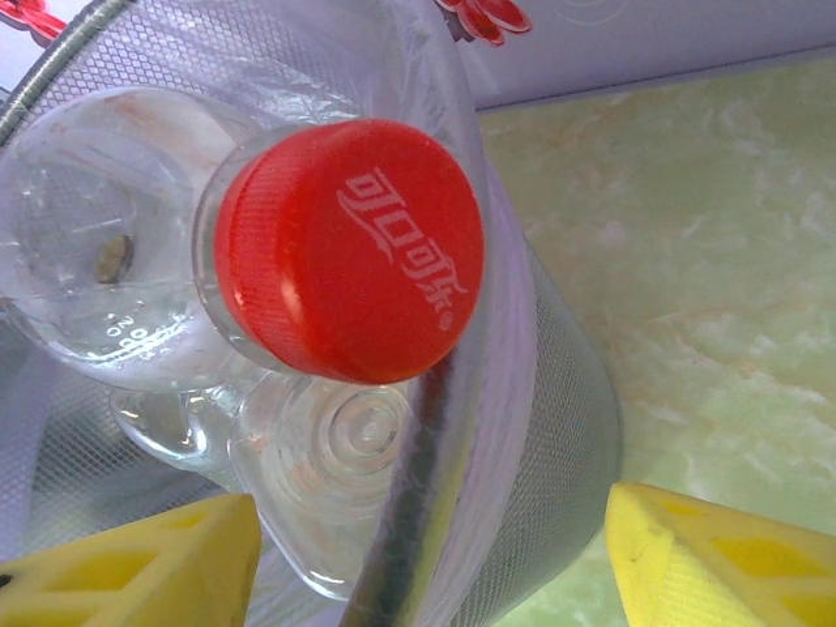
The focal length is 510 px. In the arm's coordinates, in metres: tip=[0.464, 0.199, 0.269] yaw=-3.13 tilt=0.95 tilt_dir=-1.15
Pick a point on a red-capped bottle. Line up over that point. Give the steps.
Red-capped bottle: at (342, 250)
Where the gripper would land: (645, 522)
Offset right in the image: about 0.020 m, ignoring height (the point only appears left of the landing spot because of the viewpoint)
Offset up in the image: about 0.023 m
Image right, in the arm's axes = (cos(yaw), sin(yaw)) = (cos(-3.13), sin(-3.13)) = (-1.000, -0.012)
Image up, in the arm's axes = (-sin(yaw), cos(yaw)) = (0.012, -1.000)
Move = offset right * image right + offset up * image up = 0.020 * (-1.000, -0.012) + 0.023 * (0.012, -1.000) = (-0.020, -0.023) m
Target = tip + move = (0.464, 0.199) + (-0.020, -0.023) = (0.444, 0.176) m
Length of the move = sqrt((-0.020)^2 + (-0.023)^2) = 0.030 m
Lined up before moving (within 0.02 m)? 0.030 >= 0.02, so no
